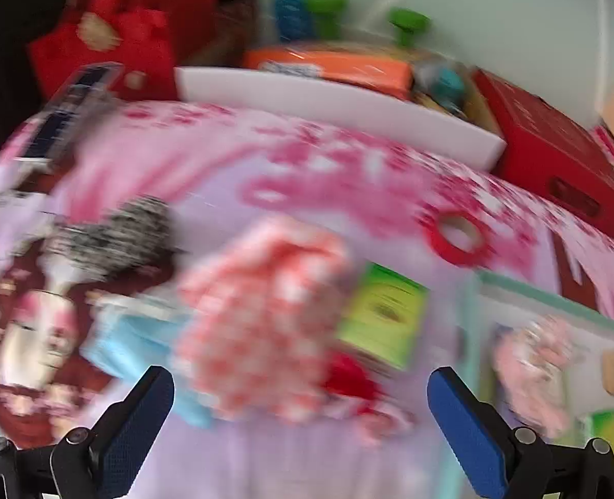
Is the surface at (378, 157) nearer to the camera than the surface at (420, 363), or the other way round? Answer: the surface at (420, 363)
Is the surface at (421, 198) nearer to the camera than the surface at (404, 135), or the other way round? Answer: the surface at (421, 198)
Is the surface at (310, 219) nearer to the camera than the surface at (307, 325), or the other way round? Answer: the surface at (307, 325)
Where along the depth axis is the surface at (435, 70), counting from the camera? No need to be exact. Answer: roughly 14 in
